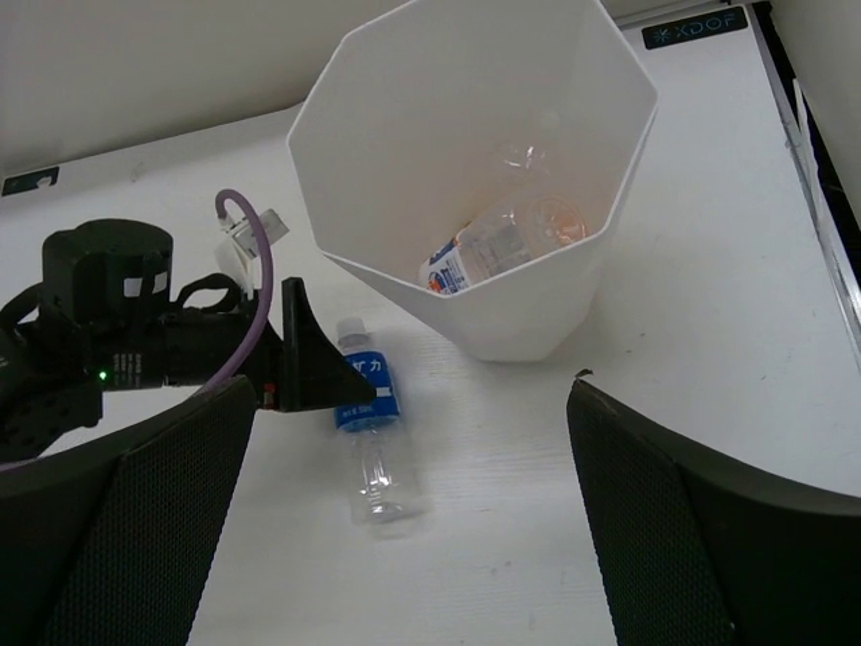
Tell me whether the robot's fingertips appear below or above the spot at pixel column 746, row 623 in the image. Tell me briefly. The robot's fingertips appear above the spot at pixel column 746, row 623 in the image.
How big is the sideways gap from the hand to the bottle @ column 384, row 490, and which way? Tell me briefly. Should be 4.3cm to the left.
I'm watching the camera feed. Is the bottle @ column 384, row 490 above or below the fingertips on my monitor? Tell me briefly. The bottle @ column 384, row 490 appears below the fingertips in the frame.
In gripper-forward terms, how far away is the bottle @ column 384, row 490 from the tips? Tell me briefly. Estimated 13.5cm.
